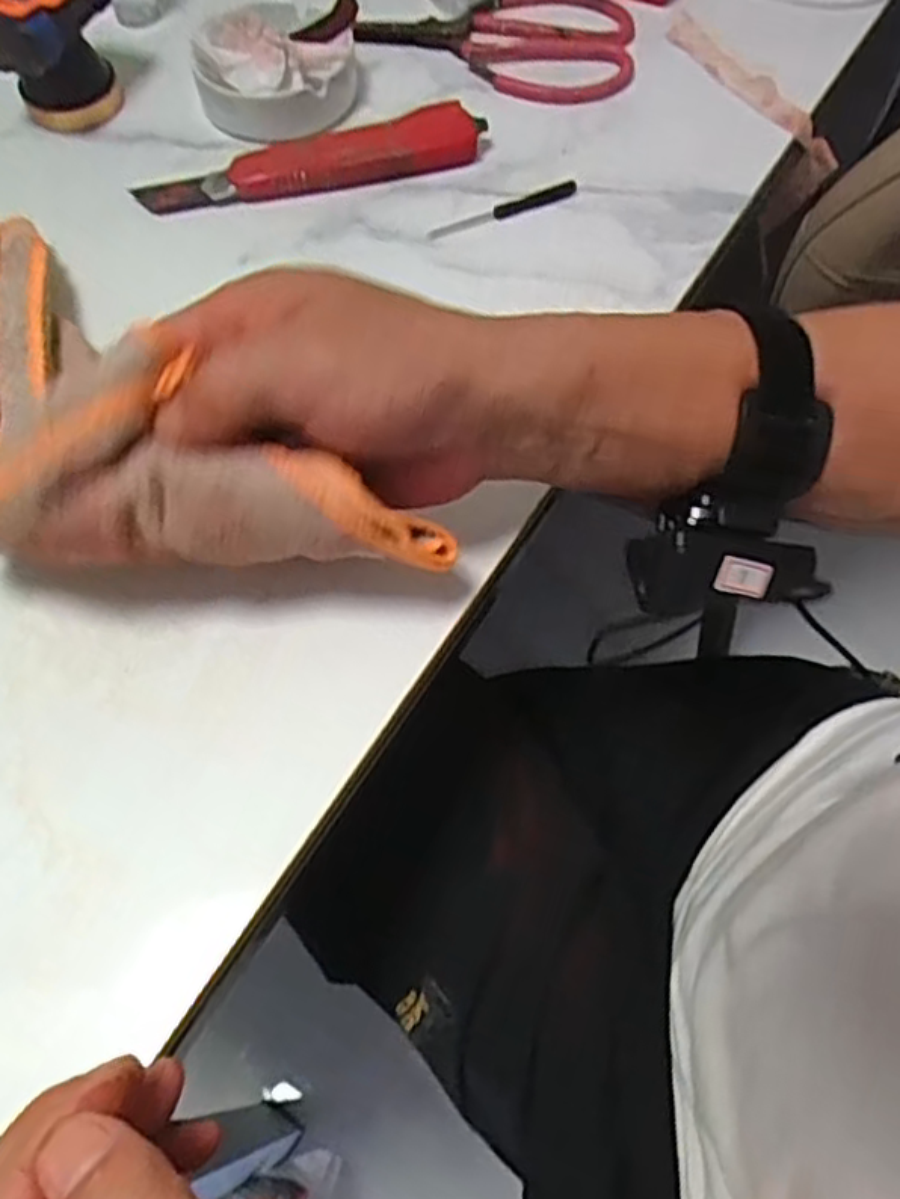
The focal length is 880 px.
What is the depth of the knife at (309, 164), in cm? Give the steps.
Opposite edges: (145, 210), (487, 125)
Physical size across the view ~ 18.0 cm
Size in the image = sqrt((487 - 145)**2 + (210 - 125)**2) = 352 px
Depth = focal length * physical size / size in the image = 880 * 18.0 / 352 = 45.0 cm
